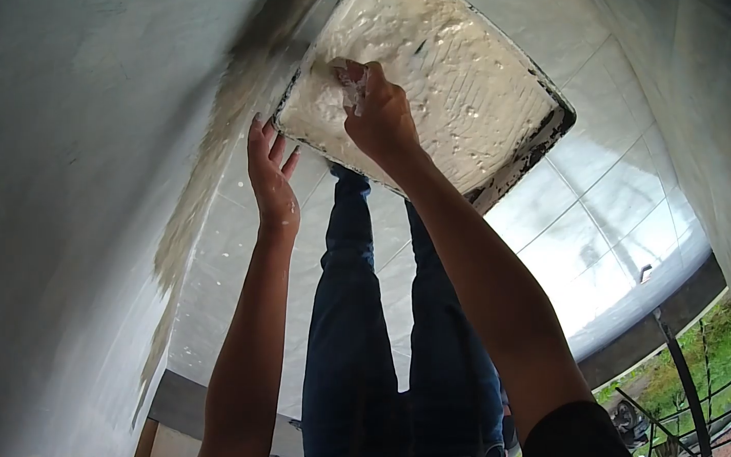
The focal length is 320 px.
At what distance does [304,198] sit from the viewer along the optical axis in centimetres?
106.0

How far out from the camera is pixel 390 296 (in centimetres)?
136.7

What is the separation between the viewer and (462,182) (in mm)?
485

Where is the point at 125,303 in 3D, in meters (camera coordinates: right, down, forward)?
(-0.483, 0.140, 0.485)

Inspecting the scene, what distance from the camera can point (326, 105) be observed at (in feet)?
1.345

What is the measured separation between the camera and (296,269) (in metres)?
1.337

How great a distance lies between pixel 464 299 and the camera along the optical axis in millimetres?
297

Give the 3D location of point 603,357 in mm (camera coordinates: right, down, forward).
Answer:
(1599, 799, 1514)

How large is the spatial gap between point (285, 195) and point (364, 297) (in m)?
0.332

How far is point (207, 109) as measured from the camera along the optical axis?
471 millimetres

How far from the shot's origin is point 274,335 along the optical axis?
0.317m

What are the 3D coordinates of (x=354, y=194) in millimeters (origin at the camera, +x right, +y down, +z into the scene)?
(-30, -93, 849)

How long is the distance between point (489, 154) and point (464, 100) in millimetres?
93

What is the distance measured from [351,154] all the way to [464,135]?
171 mm

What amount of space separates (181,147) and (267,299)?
1.062ft

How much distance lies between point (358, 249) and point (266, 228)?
38.5cm

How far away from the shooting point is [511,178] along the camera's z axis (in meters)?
0.456
